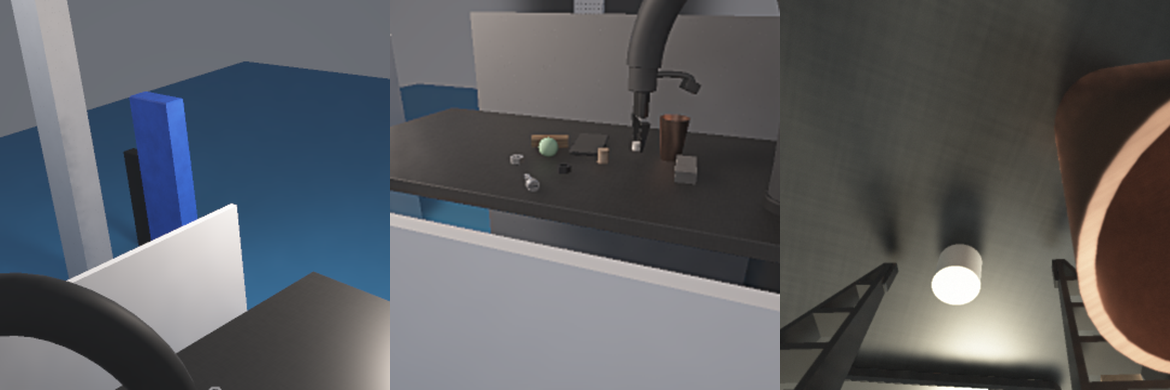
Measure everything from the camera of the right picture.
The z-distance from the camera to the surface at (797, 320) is 133 mm.
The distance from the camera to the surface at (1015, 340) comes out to 190 mm.
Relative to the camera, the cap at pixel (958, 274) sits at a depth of 151 mm.
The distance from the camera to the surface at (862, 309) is 138 mm.
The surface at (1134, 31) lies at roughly 122 mm from the camera.
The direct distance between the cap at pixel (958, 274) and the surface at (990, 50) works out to 93 mm.
